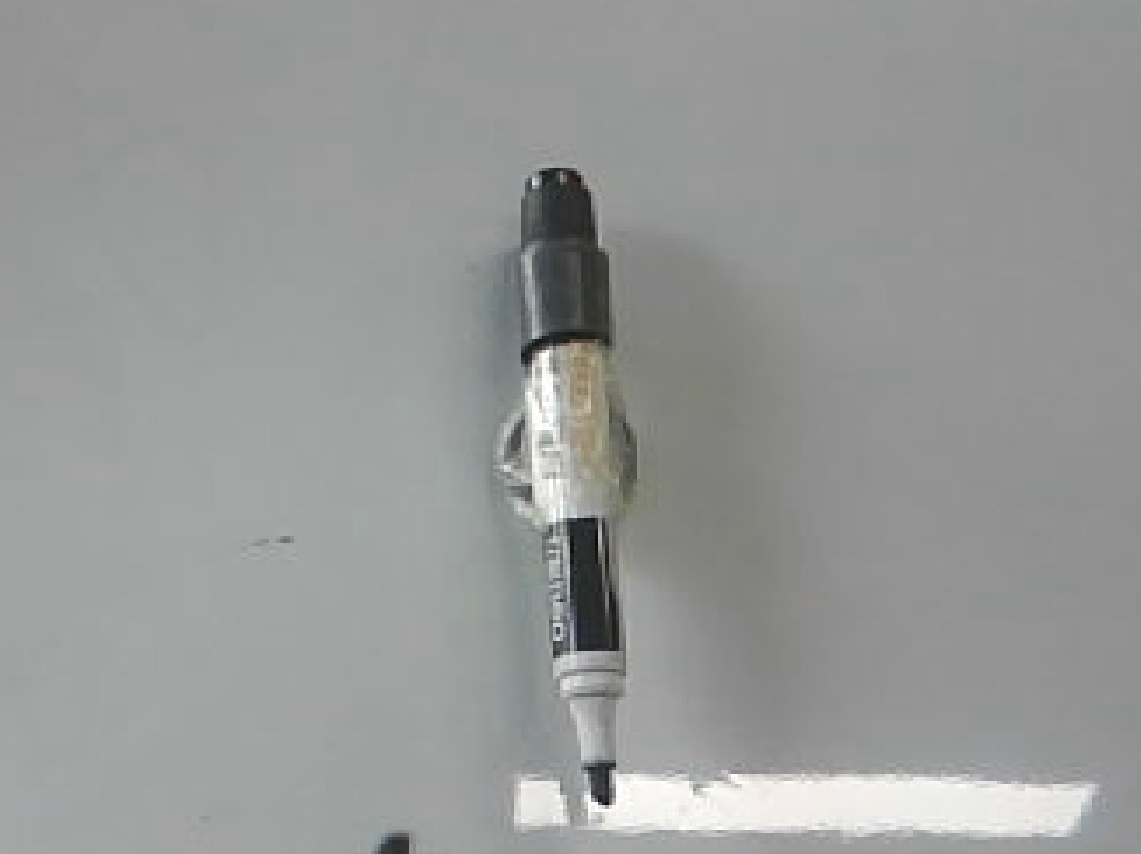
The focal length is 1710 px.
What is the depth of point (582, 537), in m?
0.347
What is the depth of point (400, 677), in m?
0.371
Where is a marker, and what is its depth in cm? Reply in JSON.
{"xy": [575, 418], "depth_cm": 35.3}
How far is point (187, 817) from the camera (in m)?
0.366
